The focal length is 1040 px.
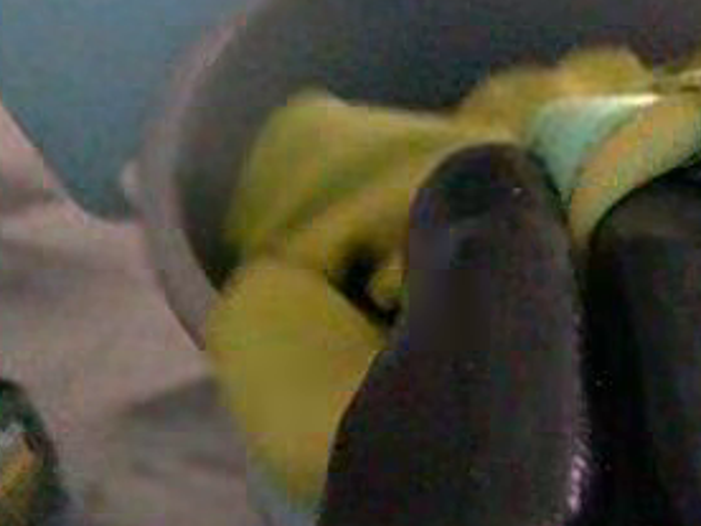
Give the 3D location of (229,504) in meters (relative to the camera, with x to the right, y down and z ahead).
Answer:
(-0.108, 0.220, 0.992)

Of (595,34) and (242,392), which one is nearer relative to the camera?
(242,392)

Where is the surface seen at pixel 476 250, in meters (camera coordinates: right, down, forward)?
(0.009, -0.001, 0.073)

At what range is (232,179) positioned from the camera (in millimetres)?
469

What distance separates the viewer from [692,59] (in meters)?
0.503

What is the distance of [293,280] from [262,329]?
2.6 centimetres

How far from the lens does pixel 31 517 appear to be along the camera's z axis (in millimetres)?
972

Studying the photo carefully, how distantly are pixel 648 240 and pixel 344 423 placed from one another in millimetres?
26

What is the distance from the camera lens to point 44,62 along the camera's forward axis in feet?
1.630

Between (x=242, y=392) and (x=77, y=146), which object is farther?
(x=77, y=146)

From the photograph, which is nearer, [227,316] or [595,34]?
[227,316]

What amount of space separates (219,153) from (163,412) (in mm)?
640

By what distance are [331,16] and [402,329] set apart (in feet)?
1.515

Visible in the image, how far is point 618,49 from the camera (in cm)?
53.2

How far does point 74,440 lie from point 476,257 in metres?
1.041

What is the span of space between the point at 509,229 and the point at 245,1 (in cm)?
43.2

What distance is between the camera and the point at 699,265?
7.0cm

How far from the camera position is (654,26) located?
1.690 ft

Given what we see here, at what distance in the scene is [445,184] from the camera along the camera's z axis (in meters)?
0.082

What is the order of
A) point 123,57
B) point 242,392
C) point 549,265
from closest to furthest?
point 549,265 < point 242,392 < point 123,57

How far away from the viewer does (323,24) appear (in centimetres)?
51.3

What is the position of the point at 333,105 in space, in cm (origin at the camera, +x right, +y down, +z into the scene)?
(-0.7, -6.4, 41.7)

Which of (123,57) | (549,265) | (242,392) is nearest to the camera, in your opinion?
(549,265)
